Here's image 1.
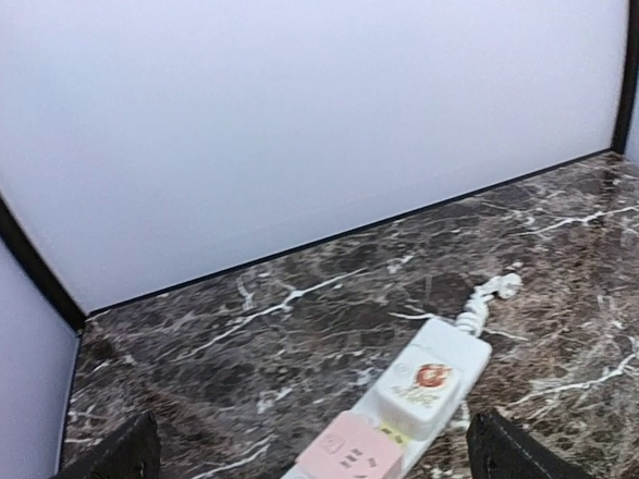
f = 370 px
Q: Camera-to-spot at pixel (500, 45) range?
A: 48.7 cm
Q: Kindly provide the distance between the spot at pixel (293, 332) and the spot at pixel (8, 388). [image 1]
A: 40.1 cm
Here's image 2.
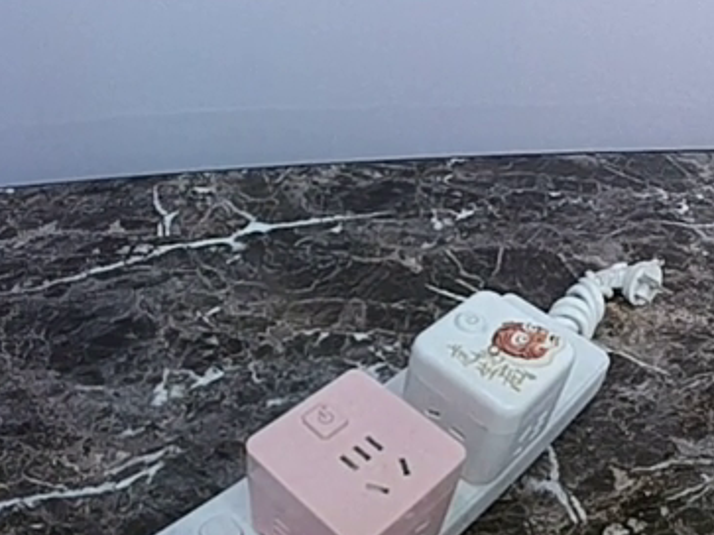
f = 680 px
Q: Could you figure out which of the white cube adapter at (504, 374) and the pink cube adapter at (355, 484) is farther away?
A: The white cube adapter
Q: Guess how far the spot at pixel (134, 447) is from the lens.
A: 32.7 cm
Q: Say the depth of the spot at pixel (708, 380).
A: 39.7 cm
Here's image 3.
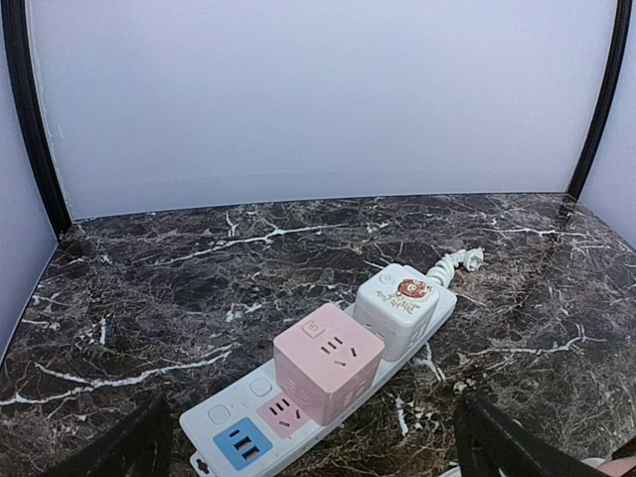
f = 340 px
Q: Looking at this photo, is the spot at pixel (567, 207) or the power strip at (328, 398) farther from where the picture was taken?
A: The spot at pixel (567, 207)
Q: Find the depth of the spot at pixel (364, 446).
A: 24.6 cm
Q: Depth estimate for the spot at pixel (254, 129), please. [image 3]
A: 51.3 cm
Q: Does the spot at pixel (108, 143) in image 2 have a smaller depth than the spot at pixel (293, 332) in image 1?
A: No
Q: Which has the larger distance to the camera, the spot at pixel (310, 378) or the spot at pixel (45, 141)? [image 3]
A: The spot at pixel (45, 141)
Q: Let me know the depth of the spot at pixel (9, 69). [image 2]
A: 47.7 cm
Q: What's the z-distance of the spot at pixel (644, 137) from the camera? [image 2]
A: 67.9 cm
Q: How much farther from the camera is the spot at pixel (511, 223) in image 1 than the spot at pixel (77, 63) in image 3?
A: 14.9 cm
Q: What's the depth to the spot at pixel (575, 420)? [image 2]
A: 36.6 cm
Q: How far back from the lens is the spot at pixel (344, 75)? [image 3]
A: 48.8 cm
